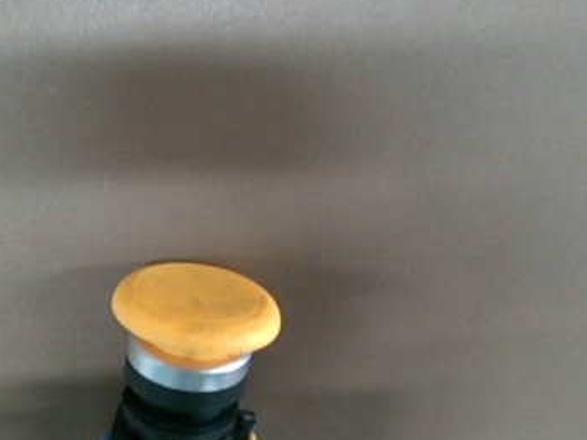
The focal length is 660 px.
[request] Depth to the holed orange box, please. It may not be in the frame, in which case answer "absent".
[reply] absent
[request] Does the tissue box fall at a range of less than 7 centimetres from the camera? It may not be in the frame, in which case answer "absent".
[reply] absent
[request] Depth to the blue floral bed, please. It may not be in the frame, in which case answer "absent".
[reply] absent
[request] Checking: how far is the button from my camera right now? It may not be in the frame, in which case answer "absent".
[reply] 14 centimetres
